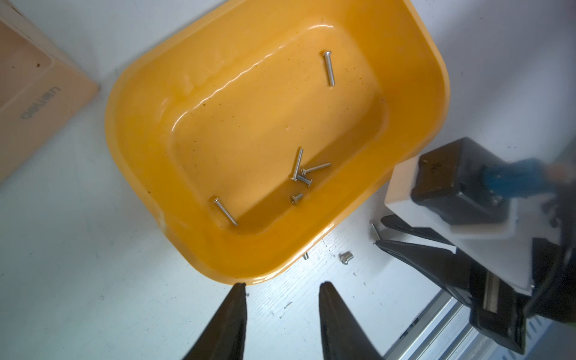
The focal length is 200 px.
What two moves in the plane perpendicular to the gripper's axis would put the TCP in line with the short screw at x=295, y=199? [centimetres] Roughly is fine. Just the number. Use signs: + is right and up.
[1, -2]
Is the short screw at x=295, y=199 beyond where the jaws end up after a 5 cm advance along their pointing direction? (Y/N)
Y
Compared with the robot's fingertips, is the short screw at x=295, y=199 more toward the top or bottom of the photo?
top
